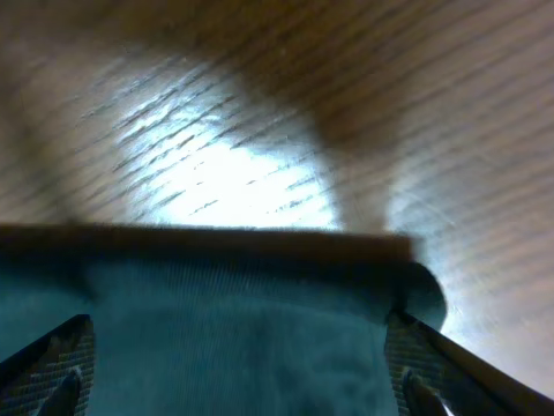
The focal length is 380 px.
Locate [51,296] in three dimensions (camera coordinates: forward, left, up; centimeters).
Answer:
(9.6, 6.2, -2.4)

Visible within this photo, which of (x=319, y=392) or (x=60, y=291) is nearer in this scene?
(x=60, y=291)

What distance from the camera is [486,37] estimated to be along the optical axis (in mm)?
70

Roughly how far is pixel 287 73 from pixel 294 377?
99 millimetres

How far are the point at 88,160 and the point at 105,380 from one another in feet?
0.265

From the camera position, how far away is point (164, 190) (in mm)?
83

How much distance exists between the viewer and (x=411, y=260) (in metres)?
0.104

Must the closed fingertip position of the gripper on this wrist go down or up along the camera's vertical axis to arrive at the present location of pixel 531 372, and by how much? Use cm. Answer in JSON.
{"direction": "down", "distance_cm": 2.5}

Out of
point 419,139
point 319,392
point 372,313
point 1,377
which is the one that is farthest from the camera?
point 319,392

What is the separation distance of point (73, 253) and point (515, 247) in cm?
11.5

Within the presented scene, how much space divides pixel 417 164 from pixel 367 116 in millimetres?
17

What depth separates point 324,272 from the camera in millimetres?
102

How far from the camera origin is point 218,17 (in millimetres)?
63

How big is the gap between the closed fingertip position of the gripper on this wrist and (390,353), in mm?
38

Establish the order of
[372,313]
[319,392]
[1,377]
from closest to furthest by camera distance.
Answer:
[1,377] → [372,313] → [319,392]

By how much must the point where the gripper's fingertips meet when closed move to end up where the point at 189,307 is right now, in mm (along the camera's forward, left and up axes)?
(9, 14, 6)

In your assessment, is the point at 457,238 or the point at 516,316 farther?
the point at 516,316

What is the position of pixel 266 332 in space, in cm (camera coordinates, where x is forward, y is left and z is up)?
(11.2, 0.3, -3.7)

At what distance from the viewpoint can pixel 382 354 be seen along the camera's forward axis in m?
0.123

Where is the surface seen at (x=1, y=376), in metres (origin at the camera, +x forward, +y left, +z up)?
(0.060, 0.048, -0.029)

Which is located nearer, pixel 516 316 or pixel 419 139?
pixel 419 139

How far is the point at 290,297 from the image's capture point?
0.104 metres

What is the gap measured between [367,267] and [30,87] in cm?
8.9

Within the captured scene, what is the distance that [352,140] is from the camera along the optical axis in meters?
0.080

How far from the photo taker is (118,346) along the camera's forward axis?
11.0 cm

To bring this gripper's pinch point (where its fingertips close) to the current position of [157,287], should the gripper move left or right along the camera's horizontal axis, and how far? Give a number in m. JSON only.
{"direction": "left", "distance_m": 0.022}
